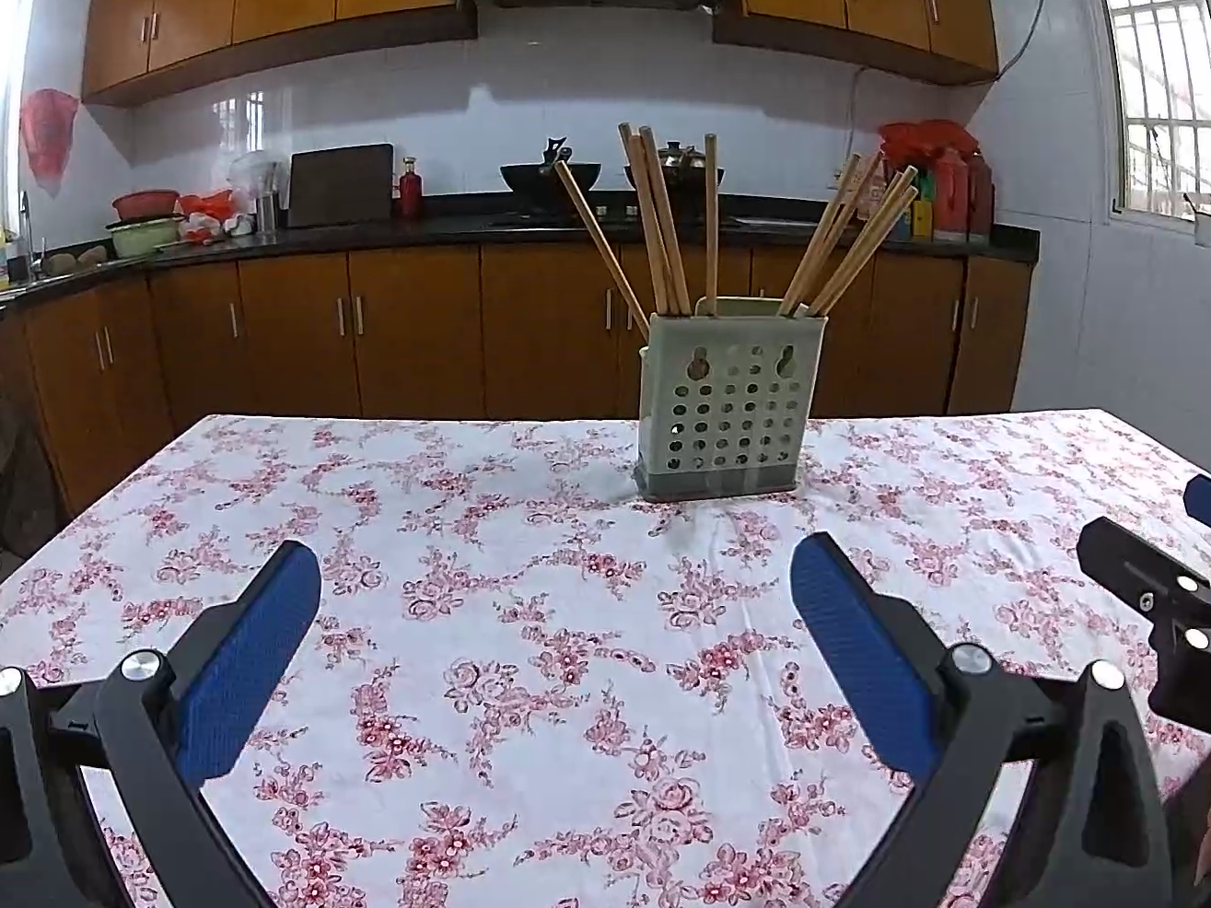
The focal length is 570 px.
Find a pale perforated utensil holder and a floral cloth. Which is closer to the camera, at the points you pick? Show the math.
Pale perforated utensil holder: at (729, 381), depth ≈ 38.1 cm
Floral cloth: at (555, 726), depth ≈ 21.7 cm
Comparison: 21.7 < 38.1
Answer: floral cloth
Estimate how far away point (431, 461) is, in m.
0.461
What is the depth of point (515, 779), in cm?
18.8
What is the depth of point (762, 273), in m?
1.489
